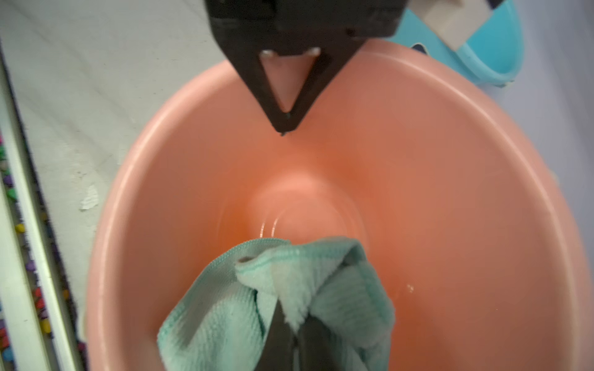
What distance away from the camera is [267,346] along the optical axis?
0.06m

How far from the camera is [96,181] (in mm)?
249

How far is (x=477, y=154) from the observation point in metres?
0.12

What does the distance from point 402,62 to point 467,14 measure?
3.0 cm

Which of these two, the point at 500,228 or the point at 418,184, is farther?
the point at 418,184

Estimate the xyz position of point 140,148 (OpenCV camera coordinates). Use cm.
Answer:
(-7.9, -1.6, 10.7)

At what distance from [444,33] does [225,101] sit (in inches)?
4.75

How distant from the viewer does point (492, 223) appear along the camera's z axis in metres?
0.12

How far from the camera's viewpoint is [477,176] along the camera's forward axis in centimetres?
12.5

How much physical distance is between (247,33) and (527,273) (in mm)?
171

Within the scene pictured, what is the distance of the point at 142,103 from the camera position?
283 millimetres

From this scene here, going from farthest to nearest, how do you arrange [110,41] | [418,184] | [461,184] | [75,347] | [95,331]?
[110,41] → [75,347] → [418,184] → [461,184] → [95,331]

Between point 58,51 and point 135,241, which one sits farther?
point 58,51

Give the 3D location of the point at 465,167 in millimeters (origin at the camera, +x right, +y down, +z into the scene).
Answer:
(106, -8, 129)

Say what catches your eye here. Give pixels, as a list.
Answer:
- mint-green cloth [225, 315]

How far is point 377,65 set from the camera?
0.385 ft

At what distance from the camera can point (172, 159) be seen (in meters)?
0.12

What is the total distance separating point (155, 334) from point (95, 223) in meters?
0.21
